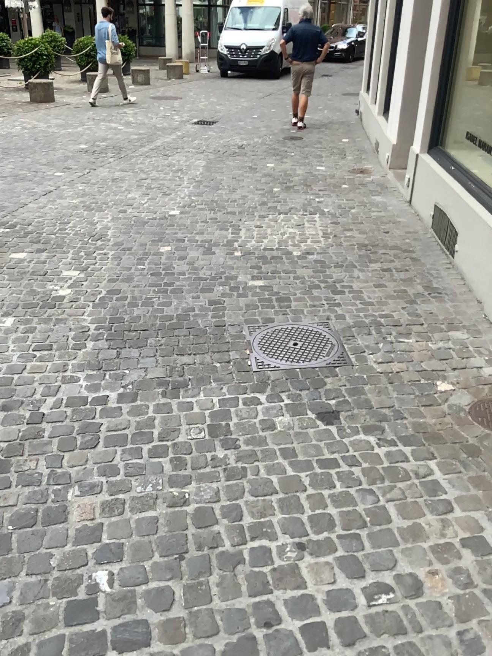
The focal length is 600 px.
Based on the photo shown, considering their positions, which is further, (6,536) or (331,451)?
(331,451)

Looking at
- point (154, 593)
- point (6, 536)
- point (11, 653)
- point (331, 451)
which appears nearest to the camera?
point (11, 653)

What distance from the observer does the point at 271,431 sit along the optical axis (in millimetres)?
2574

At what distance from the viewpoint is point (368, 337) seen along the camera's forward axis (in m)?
3.35

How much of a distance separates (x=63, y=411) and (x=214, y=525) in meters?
0.99

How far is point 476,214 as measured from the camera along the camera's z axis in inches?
154

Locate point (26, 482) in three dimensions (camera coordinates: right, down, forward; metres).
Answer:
(-0.82, 0.58, 2.27)

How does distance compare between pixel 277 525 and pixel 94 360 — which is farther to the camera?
pixel 94 360

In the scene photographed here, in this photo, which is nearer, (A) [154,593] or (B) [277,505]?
(A) [154,593]

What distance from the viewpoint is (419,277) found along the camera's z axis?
410 centimetres

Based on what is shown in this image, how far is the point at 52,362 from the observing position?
309 centimetres

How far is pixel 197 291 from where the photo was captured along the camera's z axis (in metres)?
3.92

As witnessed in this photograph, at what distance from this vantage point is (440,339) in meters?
3.31

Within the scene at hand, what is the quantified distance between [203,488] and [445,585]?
0.89 meters

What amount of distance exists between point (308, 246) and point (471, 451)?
2.52 meters

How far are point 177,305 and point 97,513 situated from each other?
1784mm

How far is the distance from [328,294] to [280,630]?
2447mm

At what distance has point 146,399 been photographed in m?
2.79

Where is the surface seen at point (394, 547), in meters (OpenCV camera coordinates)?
(0.49, 0.72, 1.99)

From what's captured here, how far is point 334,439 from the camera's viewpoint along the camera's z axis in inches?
99.5

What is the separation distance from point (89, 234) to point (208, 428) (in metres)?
2.82

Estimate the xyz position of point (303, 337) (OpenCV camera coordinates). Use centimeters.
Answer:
(32, 5, 336)

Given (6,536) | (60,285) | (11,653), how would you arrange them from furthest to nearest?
(60,285)
(6,536)
(11,653)
